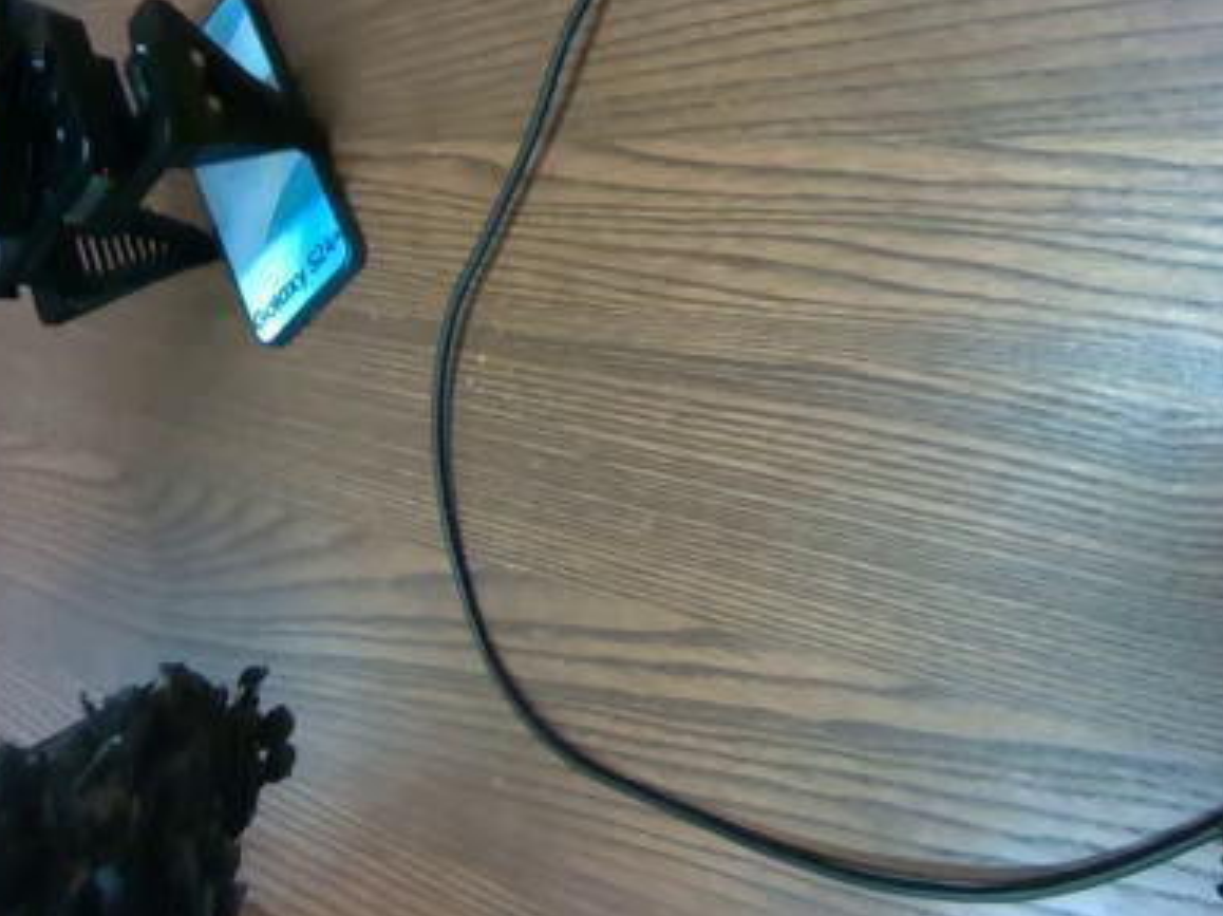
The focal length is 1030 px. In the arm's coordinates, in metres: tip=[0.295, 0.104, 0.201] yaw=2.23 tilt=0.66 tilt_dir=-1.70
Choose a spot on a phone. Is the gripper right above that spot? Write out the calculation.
Phone: pixel (293, 242)
Where the gripper would land: (1131, 497)
Error right in the picture ≈ -0.346 m
Error up in the picture ≈ 0.089 m
Picture right, in the arm's axes = (cos(yaw), sin(yaw)) = (cos(2.23), sin(2.23)) = (-0.612, 0.790)
Picture up, in the arm's axes = (-sin(yaw), cos(yaw)) = (-0.790, -0.612)
Move = error right · picture right + error up · picture up = -0.346 · (-0.612, 0.790) + 0.089 · (-0.790, -0.612) = (0.141, -0.328) m
New position = tip + move = (0.295, 0.104) + (0.141, -0.328) = (0.436, -0.224) m
Distance to move = √(0.141² + (-0.328)²) = 0.357 m
Lined up (within 0.02 m)? 0.357 ≥ 0.02, so no
